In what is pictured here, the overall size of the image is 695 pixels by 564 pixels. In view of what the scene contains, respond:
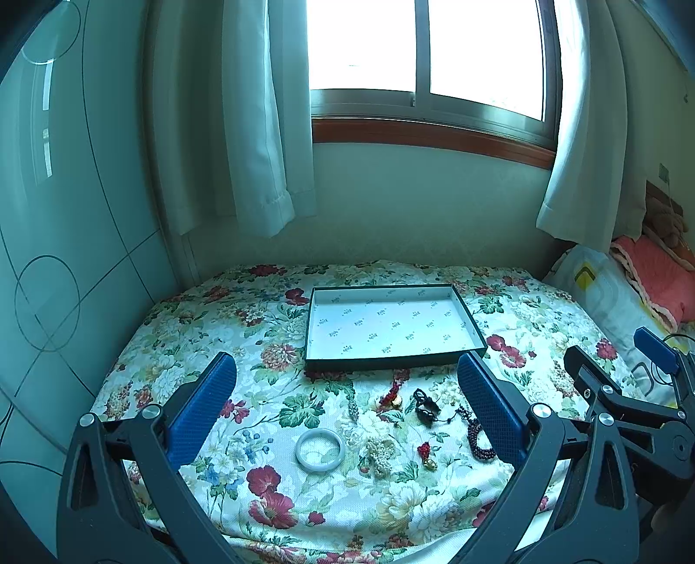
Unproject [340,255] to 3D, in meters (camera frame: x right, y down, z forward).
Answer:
(-0.020, -0.078, 0.836)

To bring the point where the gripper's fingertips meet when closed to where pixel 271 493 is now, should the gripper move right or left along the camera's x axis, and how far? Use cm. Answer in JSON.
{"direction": "left", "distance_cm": 9.9}

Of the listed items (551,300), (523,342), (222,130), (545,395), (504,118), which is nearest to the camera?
(545,395)

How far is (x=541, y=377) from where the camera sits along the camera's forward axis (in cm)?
39.5

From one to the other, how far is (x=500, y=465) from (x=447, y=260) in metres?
0.676

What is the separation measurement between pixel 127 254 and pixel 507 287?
3.548 ft

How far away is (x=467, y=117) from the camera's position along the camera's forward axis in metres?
0.686

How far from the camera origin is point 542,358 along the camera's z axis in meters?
0.434

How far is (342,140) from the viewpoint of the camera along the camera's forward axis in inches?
25.75

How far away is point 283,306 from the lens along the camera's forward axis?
1.959 ft

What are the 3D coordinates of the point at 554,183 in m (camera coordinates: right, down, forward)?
(0.584, -0.275, 0.553)

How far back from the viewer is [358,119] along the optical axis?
620mm

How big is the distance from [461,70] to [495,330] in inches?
31.85

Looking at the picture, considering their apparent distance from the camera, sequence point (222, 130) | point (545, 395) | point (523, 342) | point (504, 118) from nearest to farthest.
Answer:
point (545, 395)
point (523, 342)
point (222, 130)
point (504, 118)

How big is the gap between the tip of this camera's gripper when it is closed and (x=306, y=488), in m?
0.280

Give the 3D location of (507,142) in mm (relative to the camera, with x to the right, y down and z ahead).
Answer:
(490, -421, 633)

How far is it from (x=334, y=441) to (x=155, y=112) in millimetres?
808

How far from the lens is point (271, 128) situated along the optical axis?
1.634 feet

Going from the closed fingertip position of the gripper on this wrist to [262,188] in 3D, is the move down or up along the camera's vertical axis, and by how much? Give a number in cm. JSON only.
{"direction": "up", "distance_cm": 23.1}

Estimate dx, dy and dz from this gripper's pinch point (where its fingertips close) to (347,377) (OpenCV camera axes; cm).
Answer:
(0.0, 13.0, 30.3)

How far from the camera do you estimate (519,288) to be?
674 mm

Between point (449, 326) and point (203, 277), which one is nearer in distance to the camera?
point (449, 326)

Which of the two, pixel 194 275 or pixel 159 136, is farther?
pixel 194 275

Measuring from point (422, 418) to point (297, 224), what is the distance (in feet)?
2.037

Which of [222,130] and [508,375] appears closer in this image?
[508,375]

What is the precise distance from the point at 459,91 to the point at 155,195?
1.026m

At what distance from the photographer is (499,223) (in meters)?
0.778
